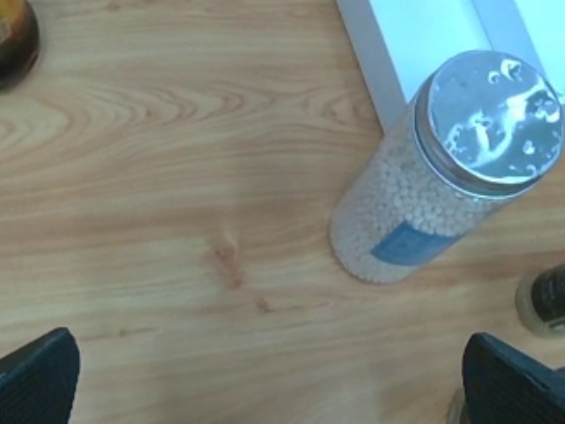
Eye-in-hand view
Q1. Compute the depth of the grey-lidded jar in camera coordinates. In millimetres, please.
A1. 250 mm.

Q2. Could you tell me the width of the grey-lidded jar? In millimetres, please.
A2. 53 mm.

